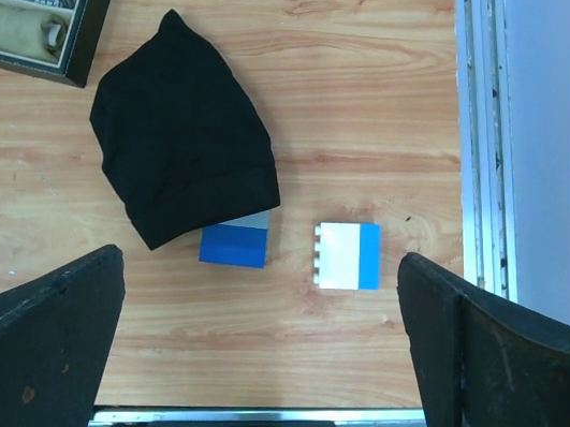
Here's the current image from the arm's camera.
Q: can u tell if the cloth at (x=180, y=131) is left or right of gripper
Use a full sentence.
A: With respect to the fingers, the cloth at (x=180, y=131) is located on the left.
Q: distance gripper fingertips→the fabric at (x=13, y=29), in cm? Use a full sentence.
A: Measured from the fingertips, the fabric at (x=13, y=29) is 44.2 centimetres away.
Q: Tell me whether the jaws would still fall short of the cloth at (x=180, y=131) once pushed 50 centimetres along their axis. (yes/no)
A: no
